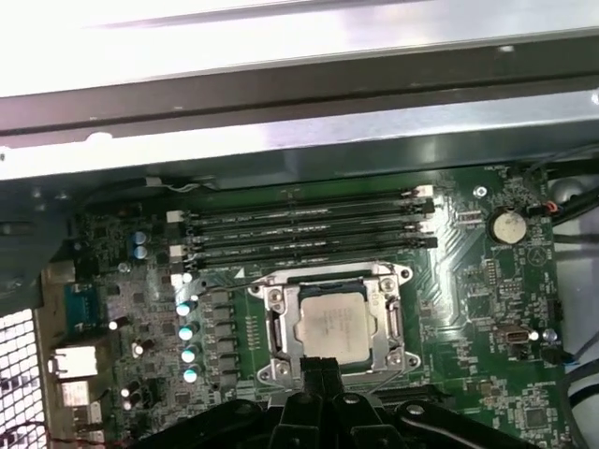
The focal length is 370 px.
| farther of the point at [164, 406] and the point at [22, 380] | the point at [164, 406] |
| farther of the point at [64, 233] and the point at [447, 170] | the point at [447, 170] |
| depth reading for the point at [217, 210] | 9 inches |
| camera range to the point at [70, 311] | 9 inches |
